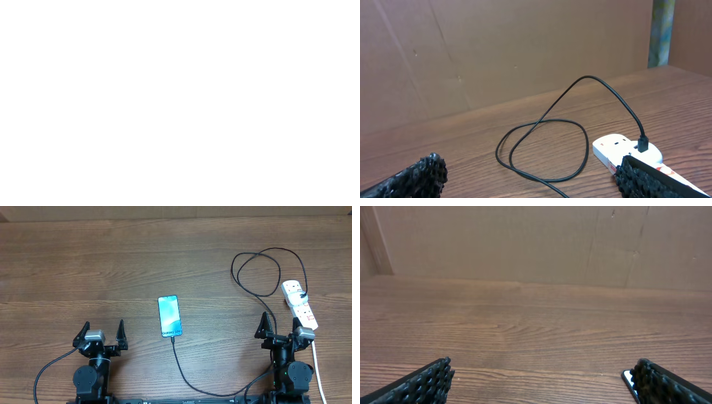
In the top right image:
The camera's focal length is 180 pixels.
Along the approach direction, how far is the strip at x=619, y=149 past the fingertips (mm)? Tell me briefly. Something like 168 mm.
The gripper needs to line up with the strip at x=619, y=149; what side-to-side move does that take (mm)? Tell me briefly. 143 mm to the right, approximately.
